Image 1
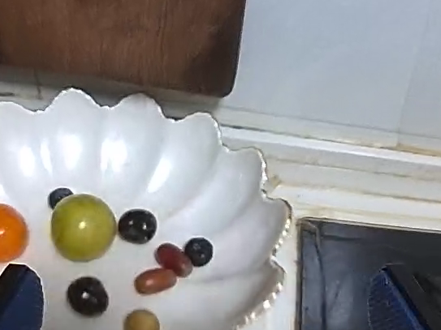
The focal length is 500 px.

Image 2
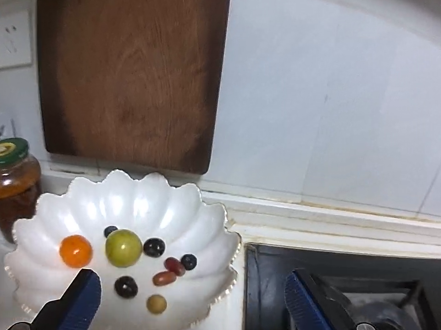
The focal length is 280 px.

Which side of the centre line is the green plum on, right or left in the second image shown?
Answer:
Left.
